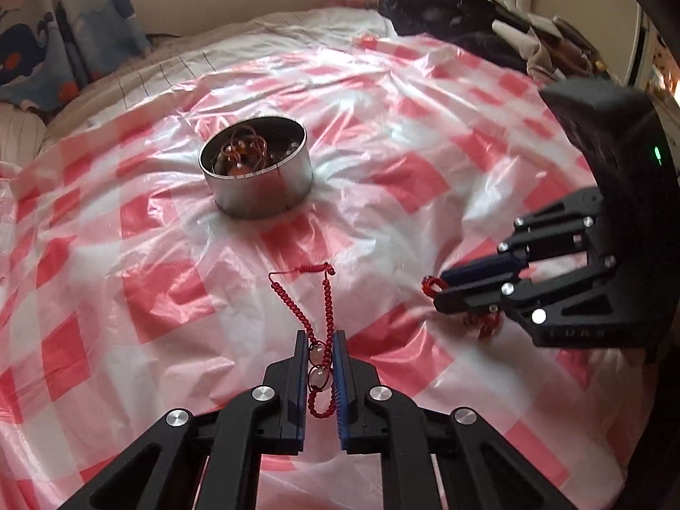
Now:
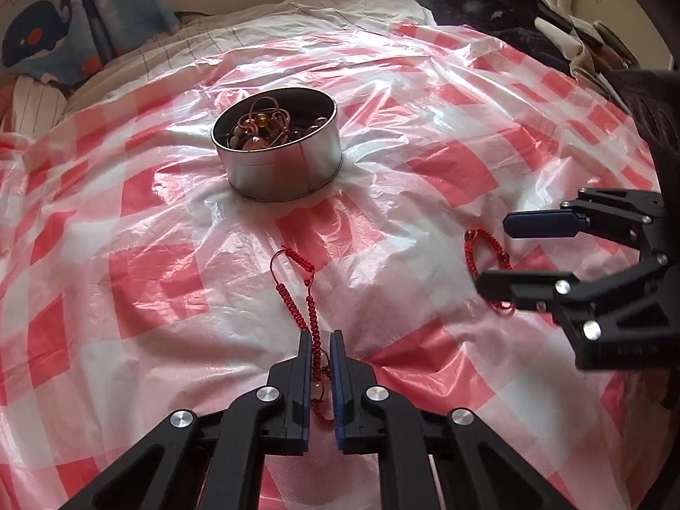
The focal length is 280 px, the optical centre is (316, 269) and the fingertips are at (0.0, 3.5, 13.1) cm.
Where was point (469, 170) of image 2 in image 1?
[424, 178]
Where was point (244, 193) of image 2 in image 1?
[231, 213]
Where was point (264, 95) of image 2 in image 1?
[242, 124]
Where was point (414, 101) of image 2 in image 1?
[375, 118]
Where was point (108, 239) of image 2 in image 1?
[118, 259]
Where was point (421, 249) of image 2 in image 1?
[383, 250]
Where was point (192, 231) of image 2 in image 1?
[191, 248]
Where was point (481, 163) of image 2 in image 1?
[435, 170]
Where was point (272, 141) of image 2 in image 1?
[253, 167]
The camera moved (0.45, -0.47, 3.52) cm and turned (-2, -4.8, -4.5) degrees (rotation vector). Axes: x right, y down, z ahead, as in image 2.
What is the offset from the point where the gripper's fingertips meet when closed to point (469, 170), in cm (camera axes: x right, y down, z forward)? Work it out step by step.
In image 1: (424, 178)
Lens distortion: too large to triangulate
Depth by eye ~ 18.4 cm
Right of the camera ~ 11.9 cm
Down from the camera ~ -7.7 cm
Offset = (right, down, depth) - fingertips = (11.9, -7.7, 18.4) - (0.0, 3.5, 13.1) = (11.9, -11.2, 5.3) cm
If I closed now, would that point be between the fingertips? no
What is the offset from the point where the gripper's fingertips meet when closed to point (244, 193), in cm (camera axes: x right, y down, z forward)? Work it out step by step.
In image 1: (231, 213)
Lens distortion: small
Corrected for the turn = (231, 213) rotated by (2, 4.8, 4.5) degrees = (260, 199)
Parallax in x = 260 - 244 = 16 px
Pixels from centre = 260 - 316 = -56 px
Depth = (focal length * move right - pixels from centre * move ahead) / parallax = (280 * 0.45 - (-56) * 3.52) / 16 = (126 - (-197.12)) / 16 = 323.12 / 16 = 20.2 cm
Right of the camera ~ -5.5 cm
Down from the camera ~ -5.8 cm
Offset = (right, down, depth) - fingertips = (-5.5, -5.8, 20.2) - (0.0, 3.5, 13.1) = (-5.5, -9.3, 7.1) cm
If I closed now, would that point be between the fingertips? no
